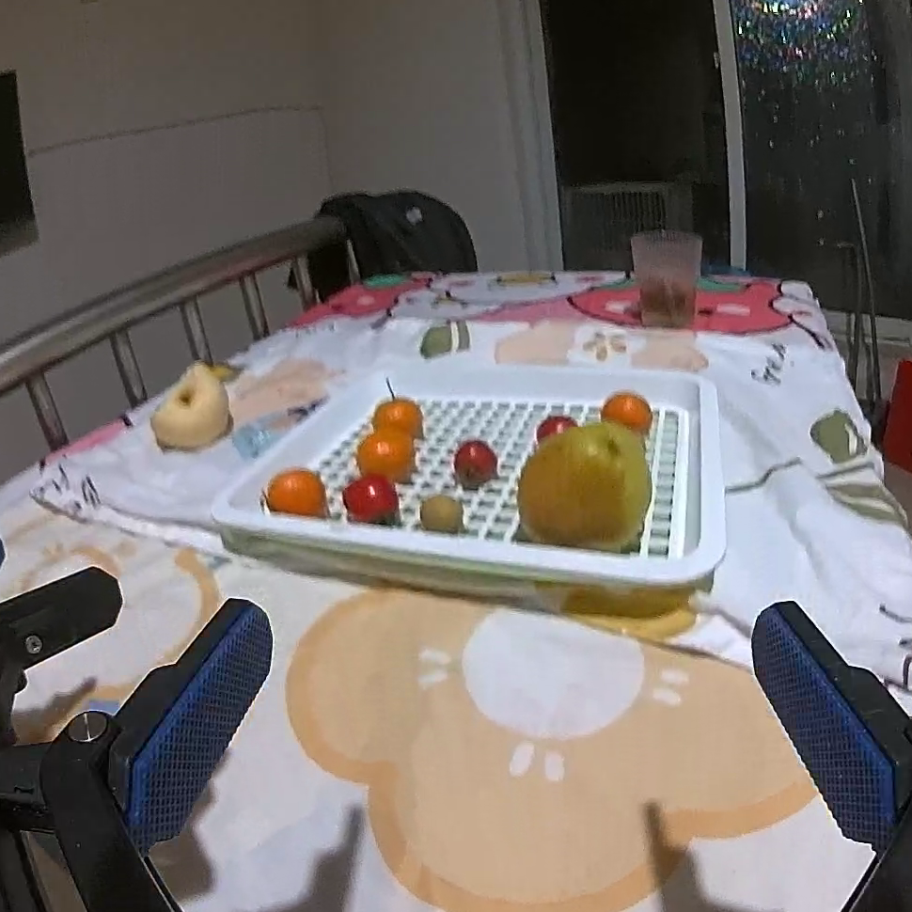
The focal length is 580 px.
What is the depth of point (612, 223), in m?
2.18
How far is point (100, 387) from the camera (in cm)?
152.5
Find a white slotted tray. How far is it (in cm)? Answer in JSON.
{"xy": [497, 406], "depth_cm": 49.4}
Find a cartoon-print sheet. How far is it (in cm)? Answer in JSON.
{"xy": [461, 813], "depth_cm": 19.2}
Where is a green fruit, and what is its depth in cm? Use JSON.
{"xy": [586, 482], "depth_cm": 27.4}
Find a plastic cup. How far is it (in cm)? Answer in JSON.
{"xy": [664, 258], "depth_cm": 64.3}
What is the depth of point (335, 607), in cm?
30.9
